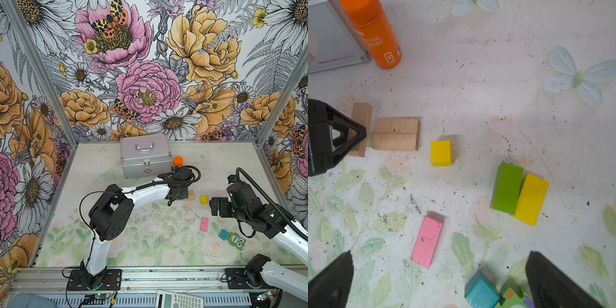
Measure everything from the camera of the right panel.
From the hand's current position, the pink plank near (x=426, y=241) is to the left.
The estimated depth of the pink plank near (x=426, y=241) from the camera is 25 cm.
